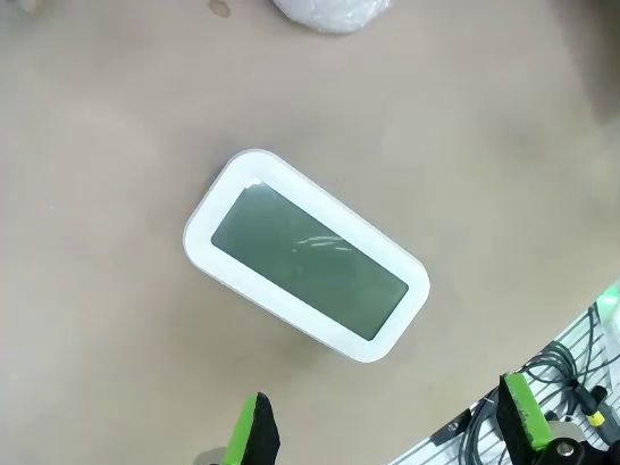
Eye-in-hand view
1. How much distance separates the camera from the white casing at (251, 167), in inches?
7.7 inches
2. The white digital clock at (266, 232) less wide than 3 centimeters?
No
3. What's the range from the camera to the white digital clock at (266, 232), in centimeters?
20.6 centimeters
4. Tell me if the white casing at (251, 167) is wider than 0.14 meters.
No
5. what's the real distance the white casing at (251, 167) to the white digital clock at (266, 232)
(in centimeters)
3.4 centimeters
